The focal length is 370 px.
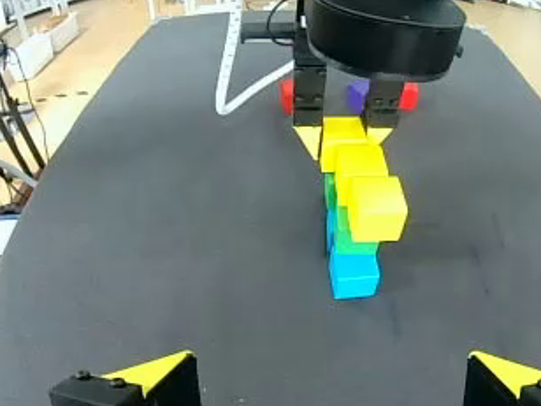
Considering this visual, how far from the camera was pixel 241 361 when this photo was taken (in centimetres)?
24.0

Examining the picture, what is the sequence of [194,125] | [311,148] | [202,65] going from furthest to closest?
[202,65] > [194,125] > [311,148]

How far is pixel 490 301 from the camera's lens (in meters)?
0.247

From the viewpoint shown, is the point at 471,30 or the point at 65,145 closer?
the point at 65,145

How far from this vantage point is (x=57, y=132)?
5.916 feet

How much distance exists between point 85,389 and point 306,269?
0.745ft

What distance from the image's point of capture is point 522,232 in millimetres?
287

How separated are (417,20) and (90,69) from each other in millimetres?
2677

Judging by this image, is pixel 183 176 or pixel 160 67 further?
pixel 160 67

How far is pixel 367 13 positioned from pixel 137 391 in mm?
141

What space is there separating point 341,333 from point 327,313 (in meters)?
0.018

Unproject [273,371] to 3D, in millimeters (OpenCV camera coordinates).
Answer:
(-2, 113, 233)

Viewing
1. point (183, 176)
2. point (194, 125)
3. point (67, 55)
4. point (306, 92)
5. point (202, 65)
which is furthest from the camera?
point (67, 55)

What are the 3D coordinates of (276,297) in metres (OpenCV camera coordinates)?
(0.003, 0.070, 0.271)

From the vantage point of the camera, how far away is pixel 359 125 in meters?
0.263

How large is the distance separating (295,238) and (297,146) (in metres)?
0.118

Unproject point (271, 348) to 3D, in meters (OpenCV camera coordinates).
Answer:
(-0.002, 0.100, 0.244)

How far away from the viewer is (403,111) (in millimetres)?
419

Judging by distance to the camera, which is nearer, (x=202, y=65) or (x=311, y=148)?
(x=311, y=148)

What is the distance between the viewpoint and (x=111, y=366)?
0.241 metres

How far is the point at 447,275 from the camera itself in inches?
10.57

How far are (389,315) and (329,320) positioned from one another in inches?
1.74

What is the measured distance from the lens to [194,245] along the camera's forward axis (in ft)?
1.014
